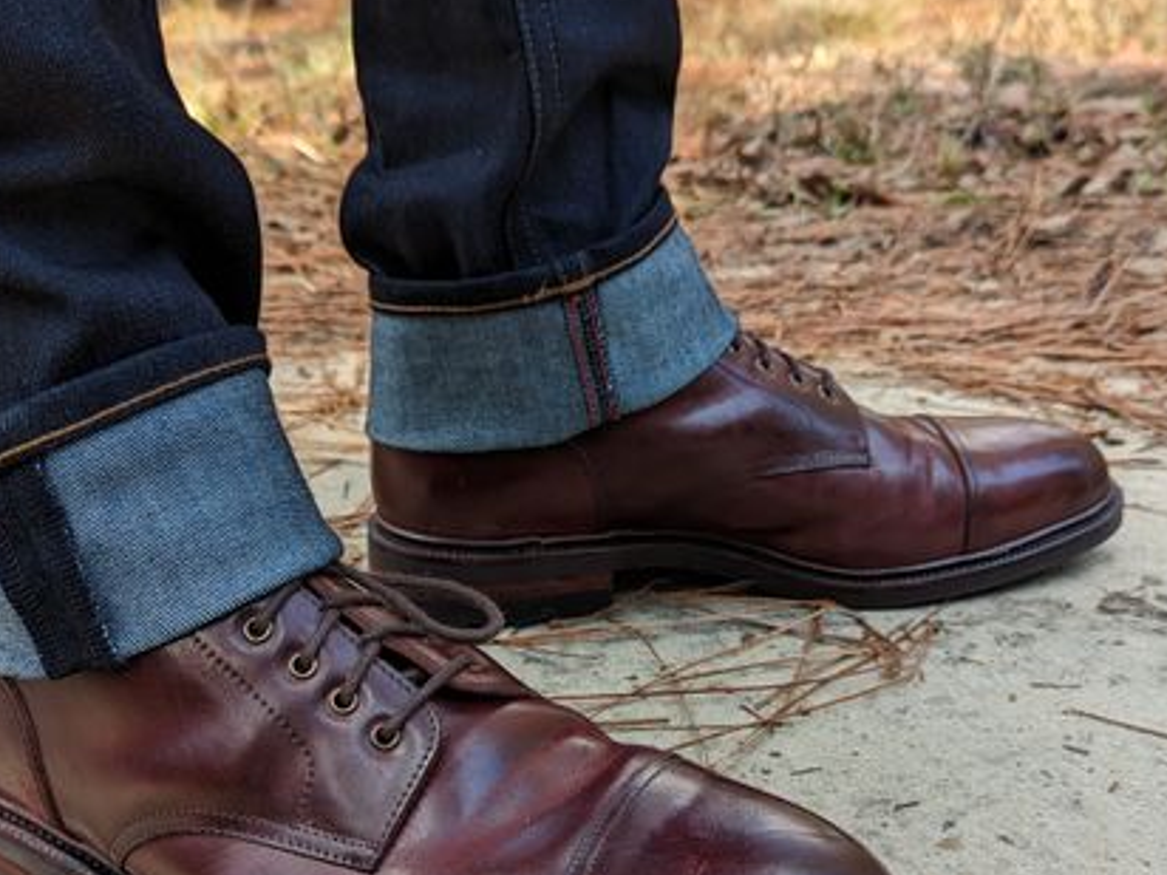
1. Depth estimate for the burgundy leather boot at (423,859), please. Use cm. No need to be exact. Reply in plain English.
In this image, the depth of the burgundy leather boot at (423,859) is roughly 64 cm.
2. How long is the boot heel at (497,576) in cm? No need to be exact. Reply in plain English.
The real-world length of the boot heel at (497,576) comes to approximately 9 cm.
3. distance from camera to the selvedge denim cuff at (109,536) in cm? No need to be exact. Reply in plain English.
The selvedge denim cuff at (109,536) appears at a camera distance of 64 cm.
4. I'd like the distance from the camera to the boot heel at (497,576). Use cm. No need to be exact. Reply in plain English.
In this image, the depth of the boot heel at (497,576) is roughly 90 cm.
